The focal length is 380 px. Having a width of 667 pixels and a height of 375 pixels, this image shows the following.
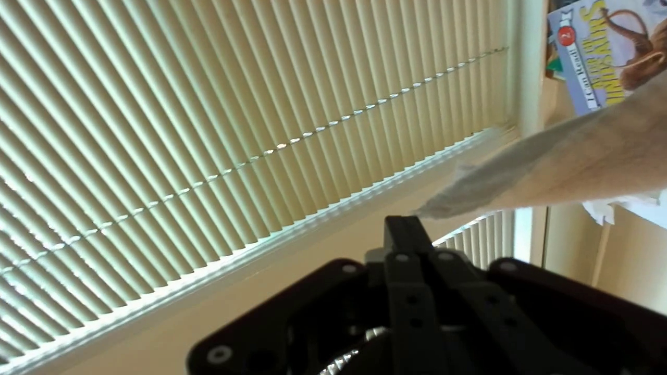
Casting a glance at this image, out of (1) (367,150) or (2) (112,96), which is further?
(1) (367,150)

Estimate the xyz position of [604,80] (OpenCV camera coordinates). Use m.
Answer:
(0.323, -0.133, 0.462)

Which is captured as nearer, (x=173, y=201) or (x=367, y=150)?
(x=173, y=201)

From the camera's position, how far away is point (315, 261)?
60.6cm

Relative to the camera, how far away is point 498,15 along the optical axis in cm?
53.0

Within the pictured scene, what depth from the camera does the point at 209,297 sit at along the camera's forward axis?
56.0 cm

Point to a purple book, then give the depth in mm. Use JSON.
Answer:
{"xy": [607, 52], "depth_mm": 442}

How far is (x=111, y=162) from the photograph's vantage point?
1.421 ft

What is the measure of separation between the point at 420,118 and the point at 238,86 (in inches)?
10.68

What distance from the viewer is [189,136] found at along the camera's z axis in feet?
1.495

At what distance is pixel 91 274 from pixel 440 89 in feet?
1.759

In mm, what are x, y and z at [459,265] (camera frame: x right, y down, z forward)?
(40, 24, 123)

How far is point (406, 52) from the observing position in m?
0.508

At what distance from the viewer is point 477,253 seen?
2.522 ft

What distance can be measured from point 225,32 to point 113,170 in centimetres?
20.2

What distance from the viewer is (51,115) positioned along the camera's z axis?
1.267 feet

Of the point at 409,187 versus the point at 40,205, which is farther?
the point at 409,187

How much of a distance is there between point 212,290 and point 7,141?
0.302m
